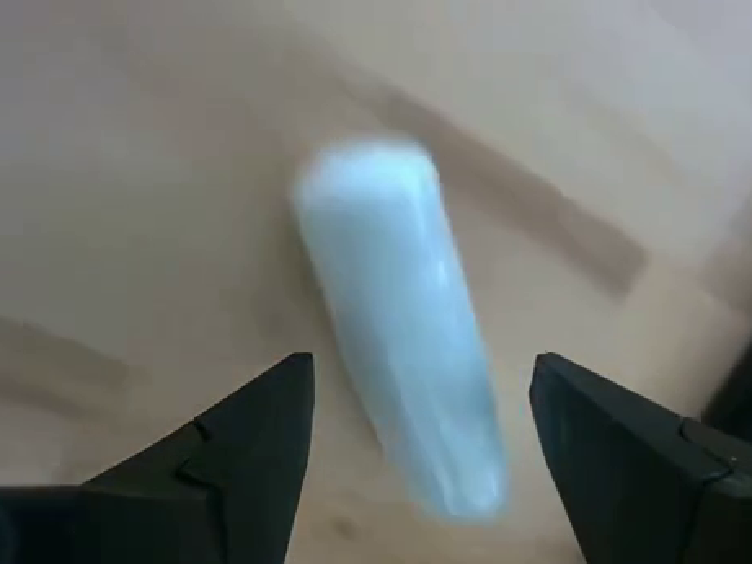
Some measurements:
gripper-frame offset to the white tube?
0.8 centimeters left; 1.0 centimeters up; 0.6 centimeters forward
